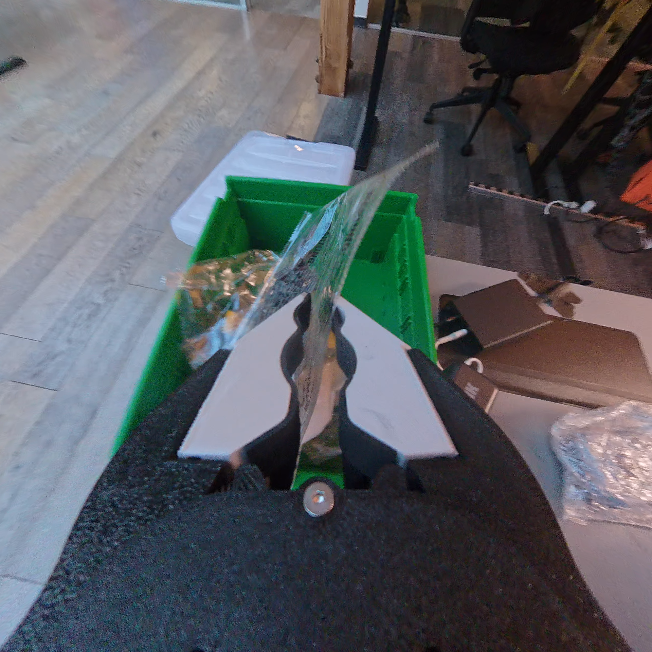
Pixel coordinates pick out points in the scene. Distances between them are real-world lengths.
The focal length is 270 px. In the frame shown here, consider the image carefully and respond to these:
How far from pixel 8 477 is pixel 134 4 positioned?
150.14 inches

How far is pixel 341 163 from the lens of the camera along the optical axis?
911mm

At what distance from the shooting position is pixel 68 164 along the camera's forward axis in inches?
56.38

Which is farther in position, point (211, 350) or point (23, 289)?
point (23, 289)

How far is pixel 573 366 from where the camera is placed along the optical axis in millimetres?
329

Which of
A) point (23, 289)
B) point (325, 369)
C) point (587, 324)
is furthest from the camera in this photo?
point (23, 289)

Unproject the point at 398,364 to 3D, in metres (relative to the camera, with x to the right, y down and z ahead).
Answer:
(0.024, 0.013, 0.090)

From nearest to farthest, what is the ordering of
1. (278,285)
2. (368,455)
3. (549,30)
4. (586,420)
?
1. (368,455)
2. (278,285)
3. (586,420)
4. (549,30)

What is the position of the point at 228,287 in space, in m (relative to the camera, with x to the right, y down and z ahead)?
(-0.090, -0.036, 0.251)

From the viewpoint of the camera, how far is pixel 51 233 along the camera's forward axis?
3.987ft

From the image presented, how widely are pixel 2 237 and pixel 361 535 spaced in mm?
1861

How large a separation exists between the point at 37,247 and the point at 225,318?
151.6 cm

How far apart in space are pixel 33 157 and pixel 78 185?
36.8 cm

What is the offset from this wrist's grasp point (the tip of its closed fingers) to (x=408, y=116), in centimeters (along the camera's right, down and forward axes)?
(56.5, -141.3, 171.5)

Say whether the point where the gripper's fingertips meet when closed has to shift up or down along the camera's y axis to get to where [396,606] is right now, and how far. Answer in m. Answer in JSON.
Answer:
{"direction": "down", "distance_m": 0.055}

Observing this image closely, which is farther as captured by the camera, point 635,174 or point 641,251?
point 635,174

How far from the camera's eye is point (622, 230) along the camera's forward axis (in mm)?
1471

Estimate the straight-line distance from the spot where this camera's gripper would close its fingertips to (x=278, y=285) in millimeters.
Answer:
41

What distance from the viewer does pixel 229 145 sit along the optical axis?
5.202 ft

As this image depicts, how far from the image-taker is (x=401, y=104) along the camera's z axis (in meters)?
1.939

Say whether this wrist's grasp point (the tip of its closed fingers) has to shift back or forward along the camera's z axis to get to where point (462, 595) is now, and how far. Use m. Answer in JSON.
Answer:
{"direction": "back", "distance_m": 0.112}

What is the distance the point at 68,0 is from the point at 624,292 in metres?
4.725

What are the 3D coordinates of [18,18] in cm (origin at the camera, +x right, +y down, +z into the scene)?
(-247.1, -247.1, 220.0)

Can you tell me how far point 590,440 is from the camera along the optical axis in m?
0.252

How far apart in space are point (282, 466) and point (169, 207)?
158.4 centimetres

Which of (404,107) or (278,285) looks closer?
(278,285)

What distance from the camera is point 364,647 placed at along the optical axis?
0.121ft
